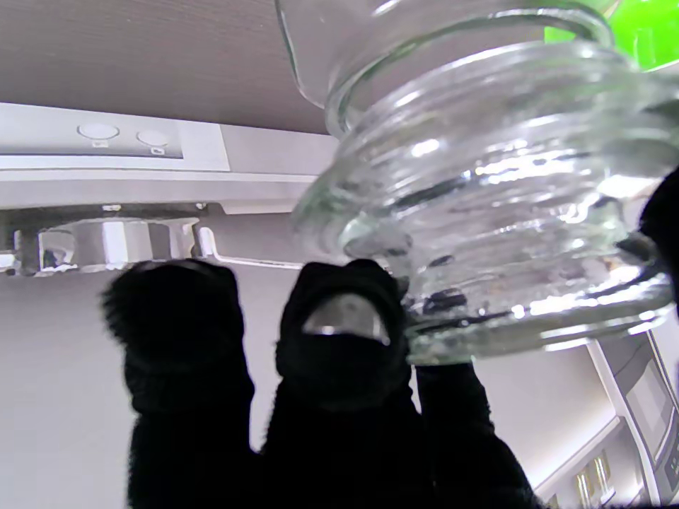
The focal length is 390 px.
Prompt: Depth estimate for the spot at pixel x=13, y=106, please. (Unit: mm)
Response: 327 millimetres

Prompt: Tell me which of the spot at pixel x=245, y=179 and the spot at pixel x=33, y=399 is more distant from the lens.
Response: the spot at pixel x=245, y=179

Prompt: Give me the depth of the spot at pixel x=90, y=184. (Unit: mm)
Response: 330 millimetres

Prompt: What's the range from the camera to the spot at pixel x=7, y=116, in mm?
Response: 323 millimetres

